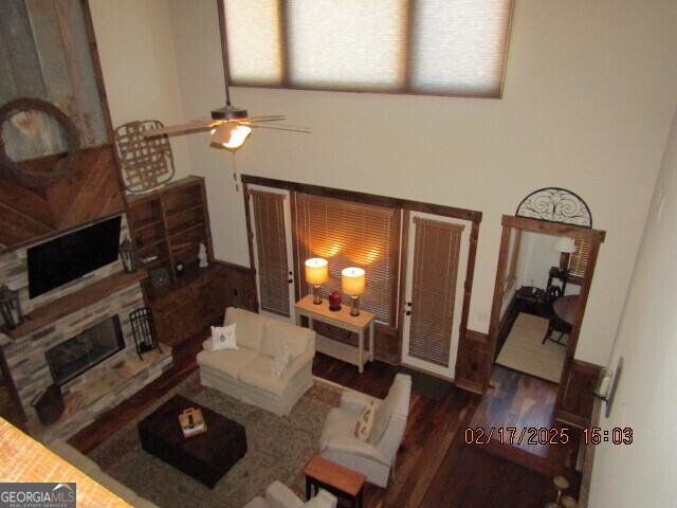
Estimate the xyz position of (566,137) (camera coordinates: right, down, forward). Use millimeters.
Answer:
(2237, -1147, 4820)

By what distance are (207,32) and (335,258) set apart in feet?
11.5

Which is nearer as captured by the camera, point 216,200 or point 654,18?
point 654,18

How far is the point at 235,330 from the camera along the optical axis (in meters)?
6.50

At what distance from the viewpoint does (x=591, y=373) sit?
5488mm

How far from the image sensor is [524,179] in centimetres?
516

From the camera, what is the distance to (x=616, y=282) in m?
5.04

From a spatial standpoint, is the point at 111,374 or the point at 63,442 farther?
the point at 111,374

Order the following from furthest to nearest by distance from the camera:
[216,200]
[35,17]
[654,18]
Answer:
[216,200] → [35,17] → [654,18]

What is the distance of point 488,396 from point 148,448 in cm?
410

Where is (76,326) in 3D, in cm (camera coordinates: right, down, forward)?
(-318, 88, 596)

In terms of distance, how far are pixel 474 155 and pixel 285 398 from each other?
353cm

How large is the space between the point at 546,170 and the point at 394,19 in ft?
7.48

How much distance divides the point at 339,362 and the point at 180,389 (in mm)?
2150

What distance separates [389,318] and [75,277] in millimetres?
3962

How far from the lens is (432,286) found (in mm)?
6168

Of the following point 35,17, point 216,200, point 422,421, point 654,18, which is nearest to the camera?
point 654,18

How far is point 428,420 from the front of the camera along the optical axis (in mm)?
5883

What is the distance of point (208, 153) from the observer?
24.0ft

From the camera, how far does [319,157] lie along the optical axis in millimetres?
6387

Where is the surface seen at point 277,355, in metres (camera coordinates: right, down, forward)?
(-0.73, 1.22, 5.93)

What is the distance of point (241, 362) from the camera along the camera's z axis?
241 inches
